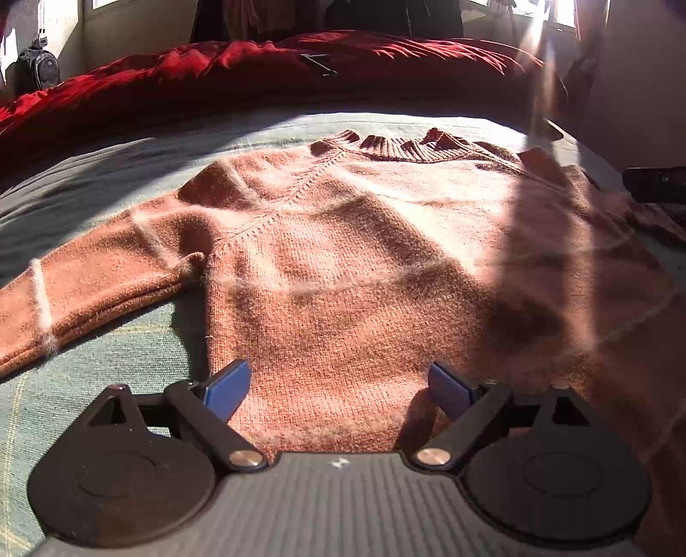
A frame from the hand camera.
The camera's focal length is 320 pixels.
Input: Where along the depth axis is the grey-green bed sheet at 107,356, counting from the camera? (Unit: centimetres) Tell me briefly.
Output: Its depth is about 15.5 cm.
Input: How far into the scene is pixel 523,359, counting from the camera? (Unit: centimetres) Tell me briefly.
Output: It's about 16.2 cm away.
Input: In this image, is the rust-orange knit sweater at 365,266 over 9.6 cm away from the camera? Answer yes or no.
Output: Yes.
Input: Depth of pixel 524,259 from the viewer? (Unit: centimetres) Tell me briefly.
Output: It's about 22.1 cm away.
